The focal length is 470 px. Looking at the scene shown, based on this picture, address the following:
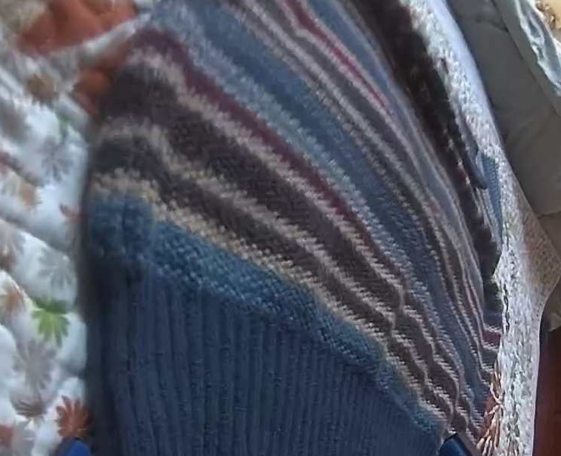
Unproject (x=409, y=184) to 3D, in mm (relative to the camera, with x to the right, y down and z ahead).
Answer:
(90, -32, 318)

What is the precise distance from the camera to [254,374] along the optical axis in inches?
6.95

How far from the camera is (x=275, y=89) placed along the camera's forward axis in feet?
0.702

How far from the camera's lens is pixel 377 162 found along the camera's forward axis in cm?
29.2

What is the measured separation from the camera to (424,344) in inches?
12.98

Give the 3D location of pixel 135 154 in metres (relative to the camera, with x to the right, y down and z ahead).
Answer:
(-0.047, -0.025, 0.147)

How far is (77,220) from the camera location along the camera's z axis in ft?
0.434

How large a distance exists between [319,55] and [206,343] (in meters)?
0.178

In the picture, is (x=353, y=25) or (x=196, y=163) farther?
(x=353, y=25)

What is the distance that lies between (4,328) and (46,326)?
1.3 cm

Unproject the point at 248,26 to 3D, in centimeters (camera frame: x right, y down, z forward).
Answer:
(-1.4, -9.5, 20.4)

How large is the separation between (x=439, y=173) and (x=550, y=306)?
96.7 cm

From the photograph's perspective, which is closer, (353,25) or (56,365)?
(56,365)

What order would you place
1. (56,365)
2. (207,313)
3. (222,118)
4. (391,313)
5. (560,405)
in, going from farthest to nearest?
(560,405)
(391,313)
(222,118)
(207,313)
(56,365)

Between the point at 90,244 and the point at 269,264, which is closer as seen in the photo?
the point at 90,244

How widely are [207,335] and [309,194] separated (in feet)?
0.305

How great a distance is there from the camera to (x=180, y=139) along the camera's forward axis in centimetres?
16.2

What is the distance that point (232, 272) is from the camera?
175mm

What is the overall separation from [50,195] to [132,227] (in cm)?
2.9

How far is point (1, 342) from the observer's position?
10.3 centimetres

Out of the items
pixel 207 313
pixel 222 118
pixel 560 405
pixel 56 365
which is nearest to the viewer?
pixel 56 365

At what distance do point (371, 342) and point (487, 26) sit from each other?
0.896 metres

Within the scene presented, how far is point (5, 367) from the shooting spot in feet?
0.332
